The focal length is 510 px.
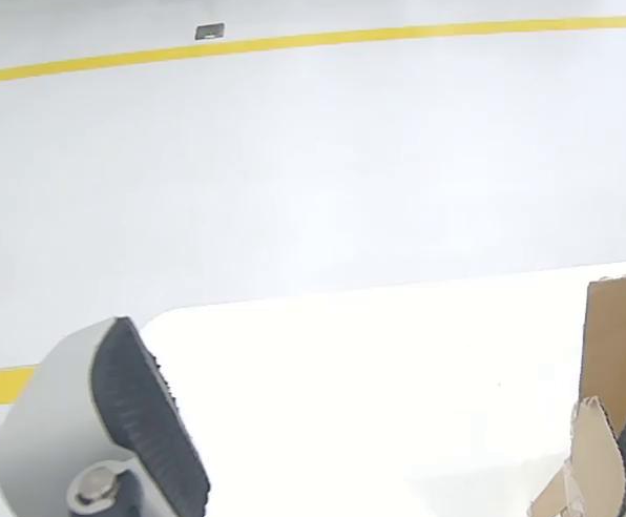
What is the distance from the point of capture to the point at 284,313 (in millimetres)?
582

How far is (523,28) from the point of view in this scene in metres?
2.11

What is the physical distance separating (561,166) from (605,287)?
4.927 feet

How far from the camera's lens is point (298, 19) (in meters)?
2.32

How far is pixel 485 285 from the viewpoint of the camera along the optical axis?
1.848ft

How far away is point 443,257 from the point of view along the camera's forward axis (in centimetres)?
138.3

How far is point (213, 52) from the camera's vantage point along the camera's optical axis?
2220 mm

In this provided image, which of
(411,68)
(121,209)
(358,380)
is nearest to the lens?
(358,380)

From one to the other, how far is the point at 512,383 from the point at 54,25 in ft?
8.85

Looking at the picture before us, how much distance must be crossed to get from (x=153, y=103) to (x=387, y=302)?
1.71m

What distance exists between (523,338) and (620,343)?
10.41 inches

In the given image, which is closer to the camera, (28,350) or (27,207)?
(28,350)

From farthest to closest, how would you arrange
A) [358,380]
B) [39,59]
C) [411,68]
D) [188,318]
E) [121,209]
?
[39,59] → [411,68] → [121,209] → [188,318] → [358,380]

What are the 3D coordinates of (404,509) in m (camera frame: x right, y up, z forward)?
(0.080, -0.226, 0.421)

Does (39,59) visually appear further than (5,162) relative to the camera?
Yes

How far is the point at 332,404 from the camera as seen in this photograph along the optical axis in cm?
50.1

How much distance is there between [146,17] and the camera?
2.47 m

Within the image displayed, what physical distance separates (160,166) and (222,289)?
1.912 feet

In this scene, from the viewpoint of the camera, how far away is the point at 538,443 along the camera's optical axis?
436mm

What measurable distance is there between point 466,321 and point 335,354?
0.15 m

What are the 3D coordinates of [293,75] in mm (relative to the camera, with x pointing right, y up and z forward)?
(-66, 690, 2050)

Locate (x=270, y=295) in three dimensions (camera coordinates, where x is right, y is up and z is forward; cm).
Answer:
(-11.2, -10.1, 138.3)

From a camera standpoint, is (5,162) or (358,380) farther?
(5,162)
